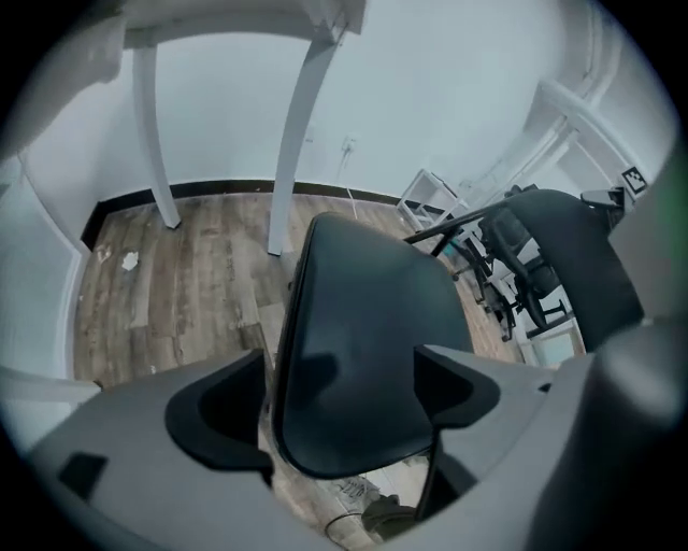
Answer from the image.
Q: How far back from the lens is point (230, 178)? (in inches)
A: Approx. 25.5 in
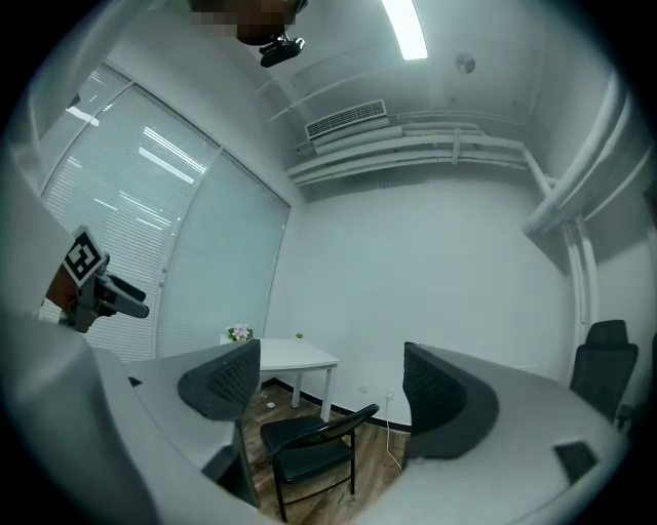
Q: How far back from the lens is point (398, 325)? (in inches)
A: Approx. 51.0 in
